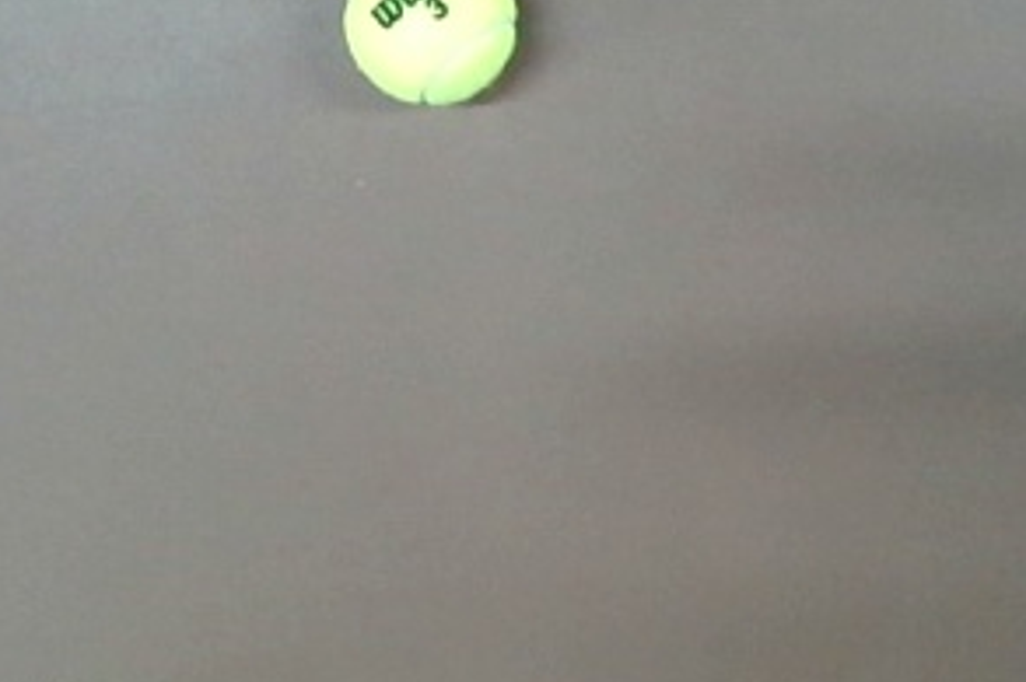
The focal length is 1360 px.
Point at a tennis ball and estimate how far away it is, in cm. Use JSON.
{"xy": [432, 8], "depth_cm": 52.1}
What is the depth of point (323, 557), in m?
0.63
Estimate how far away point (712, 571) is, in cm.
62.2
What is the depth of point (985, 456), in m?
0.61
